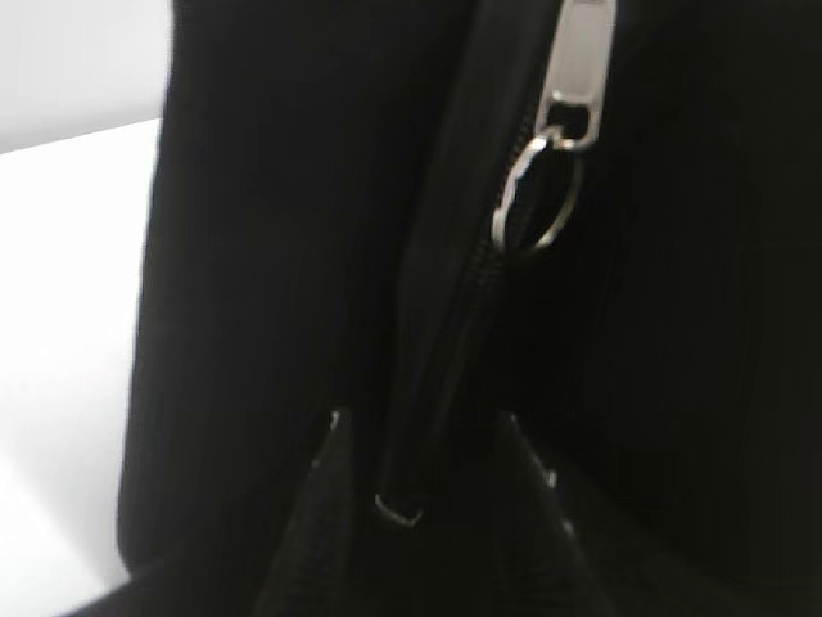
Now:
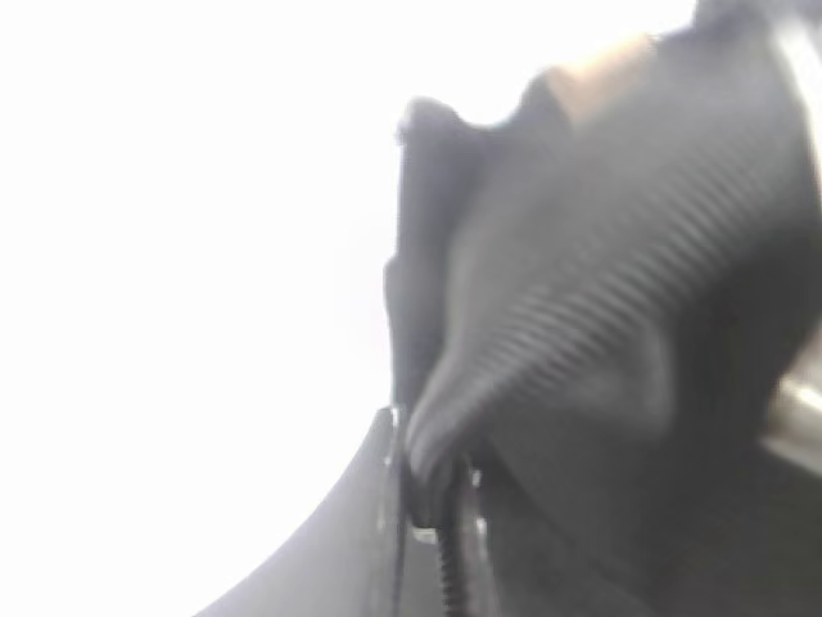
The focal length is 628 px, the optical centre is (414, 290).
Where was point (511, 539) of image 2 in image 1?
on the gripper
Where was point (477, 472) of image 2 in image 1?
on the gripper
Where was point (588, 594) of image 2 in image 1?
on the gripper
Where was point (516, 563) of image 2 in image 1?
on the gripper
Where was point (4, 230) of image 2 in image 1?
out of view
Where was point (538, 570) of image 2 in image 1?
on the gripper
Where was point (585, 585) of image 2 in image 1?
on the gripper
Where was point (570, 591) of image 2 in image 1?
on the gripper
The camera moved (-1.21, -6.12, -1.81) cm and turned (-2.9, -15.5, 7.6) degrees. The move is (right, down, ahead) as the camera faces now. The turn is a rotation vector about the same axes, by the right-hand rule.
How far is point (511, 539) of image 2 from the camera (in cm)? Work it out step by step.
In image 1: it moves with the camera, so can't triangulate
Depth by eye: about 7.6 cm
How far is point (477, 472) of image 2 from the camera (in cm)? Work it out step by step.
In image 1: it moves with the camera, so can't triangulate
Depth by eye: about 9.2 cm
